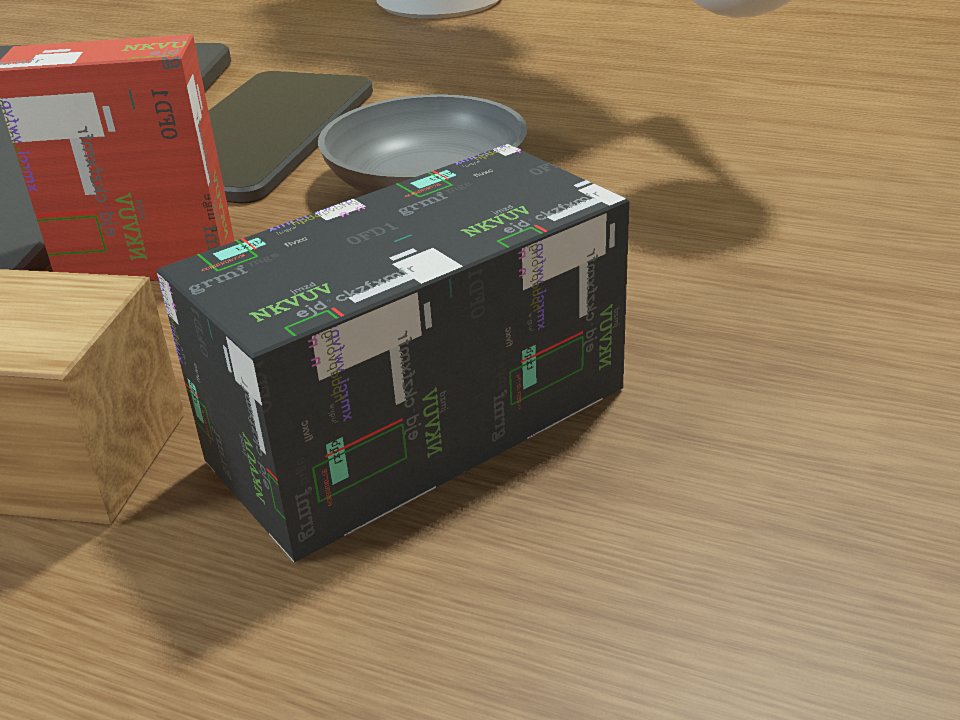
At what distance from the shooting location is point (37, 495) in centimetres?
32.0

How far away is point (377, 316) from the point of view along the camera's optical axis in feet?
0.932

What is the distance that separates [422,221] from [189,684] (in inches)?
5.70

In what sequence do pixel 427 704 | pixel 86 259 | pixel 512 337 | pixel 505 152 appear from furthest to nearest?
pixel 86 259 > pixel 505 152 > pixel 512 337 > pixel 427 704

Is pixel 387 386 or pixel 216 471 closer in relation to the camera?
pixel 387 386

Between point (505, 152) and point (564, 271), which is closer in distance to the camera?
point (564, 271)

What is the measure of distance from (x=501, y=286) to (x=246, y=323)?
7.5 centimetres

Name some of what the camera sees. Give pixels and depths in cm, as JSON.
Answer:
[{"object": "bowl", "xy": [415, 137], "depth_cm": 53.7}, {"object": "box", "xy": [116, 152], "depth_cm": 41.3}]

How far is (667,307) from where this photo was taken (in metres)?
0.409

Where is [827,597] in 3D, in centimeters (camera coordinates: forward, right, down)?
(28.5, 9.3, 6.4)

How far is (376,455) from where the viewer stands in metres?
0.306

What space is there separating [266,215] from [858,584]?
12.31 inches

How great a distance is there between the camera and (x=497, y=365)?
322 millimetres

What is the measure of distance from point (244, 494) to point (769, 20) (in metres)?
0.521

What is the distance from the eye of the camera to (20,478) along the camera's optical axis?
0.317m

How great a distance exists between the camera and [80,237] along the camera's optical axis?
432 mm

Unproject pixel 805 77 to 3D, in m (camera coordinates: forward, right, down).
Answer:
(0.603, 0.184, -0.160)

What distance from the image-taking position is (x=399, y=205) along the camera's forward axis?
1.082 ft
